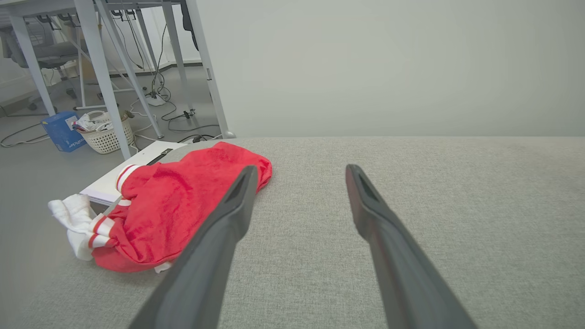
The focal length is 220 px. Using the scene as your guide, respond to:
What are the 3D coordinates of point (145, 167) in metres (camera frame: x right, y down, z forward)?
(-0.185, 0.012, 0.277)

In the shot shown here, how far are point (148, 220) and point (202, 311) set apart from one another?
208mm

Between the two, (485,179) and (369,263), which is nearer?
(369,263)

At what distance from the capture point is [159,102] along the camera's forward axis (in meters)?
1.783

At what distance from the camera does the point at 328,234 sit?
0.261 metres

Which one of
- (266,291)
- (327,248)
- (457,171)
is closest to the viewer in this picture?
(266,291)

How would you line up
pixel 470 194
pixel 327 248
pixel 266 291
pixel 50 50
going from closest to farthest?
pixel 266 291 → pixel 327 248 → pixel 470 194 → pixel 50 50

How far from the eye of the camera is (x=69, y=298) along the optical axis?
8.88 inches

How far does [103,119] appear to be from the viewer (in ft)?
4.241

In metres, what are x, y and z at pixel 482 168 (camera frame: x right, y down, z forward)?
(0.294, 0.017, 0.338)

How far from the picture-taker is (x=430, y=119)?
63.5 cm

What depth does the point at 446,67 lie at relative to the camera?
1.817 feet

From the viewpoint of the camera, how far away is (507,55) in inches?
20.25

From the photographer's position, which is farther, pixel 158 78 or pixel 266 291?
pixel 158 78

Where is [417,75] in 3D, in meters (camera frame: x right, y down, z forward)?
(0.326, -0.214, 0.574)

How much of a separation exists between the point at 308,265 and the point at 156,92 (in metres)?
2.051

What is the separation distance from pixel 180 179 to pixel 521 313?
1.181 ft

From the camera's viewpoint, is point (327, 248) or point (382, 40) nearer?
point (327, 248)

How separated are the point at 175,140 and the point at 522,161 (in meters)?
1.399

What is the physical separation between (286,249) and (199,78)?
2.520 metres

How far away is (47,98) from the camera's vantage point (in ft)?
3.997

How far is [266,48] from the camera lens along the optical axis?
1.959 feet

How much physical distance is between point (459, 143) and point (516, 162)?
90 mm
